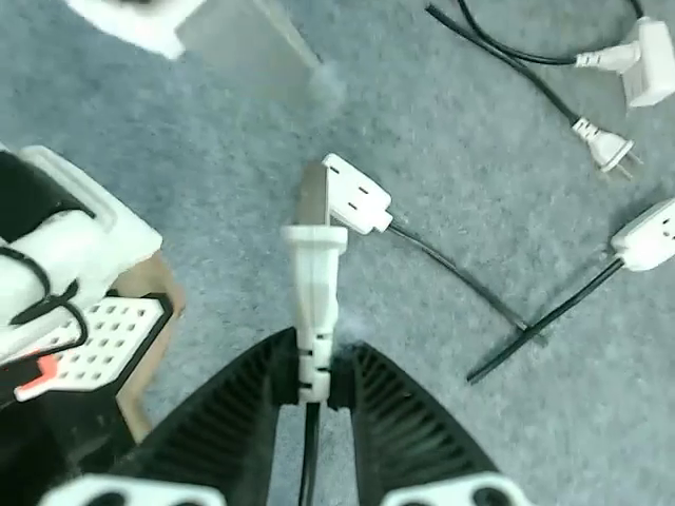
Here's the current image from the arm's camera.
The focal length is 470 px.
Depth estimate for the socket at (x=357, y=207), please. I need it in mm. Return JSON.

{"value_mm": 290}

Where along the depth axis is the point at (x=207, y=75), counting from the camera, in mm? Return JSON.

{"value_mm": 304}

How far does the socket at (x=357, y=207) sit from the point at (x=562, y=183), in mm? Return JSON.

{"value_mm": 145}

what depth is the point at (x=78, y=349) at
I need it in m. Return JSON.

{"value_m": 0.263}

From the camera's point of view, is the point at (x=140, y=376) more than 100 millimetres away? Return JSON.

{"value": true}

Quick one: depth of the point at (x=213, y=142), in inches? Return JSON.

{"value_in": 11.9}

